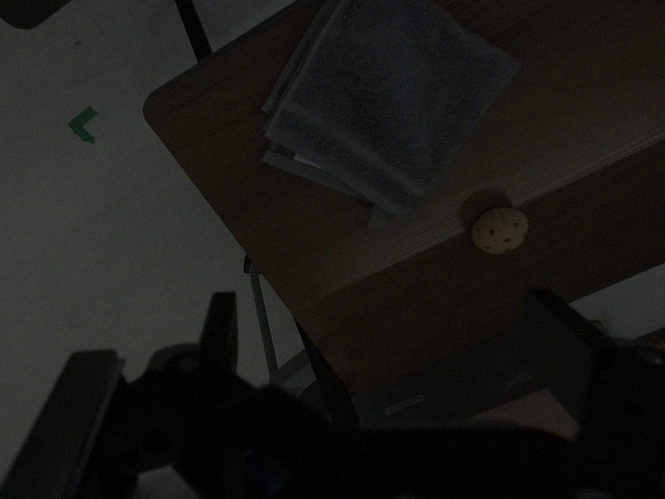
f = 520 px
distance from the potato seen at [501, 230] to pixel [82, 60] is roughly 100.0 cm
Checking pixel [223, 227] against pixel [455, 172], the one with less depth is pixel [455, 172].
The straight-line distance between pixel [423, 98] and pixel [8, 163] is 114.4 cm.
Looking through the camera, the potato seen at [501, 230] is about 55.0 cm away.
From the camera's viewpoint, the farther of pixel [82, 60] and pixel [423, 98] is pixel [82, 60].
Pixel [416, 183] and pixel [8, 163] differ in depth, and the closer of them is pixel [416, 183].
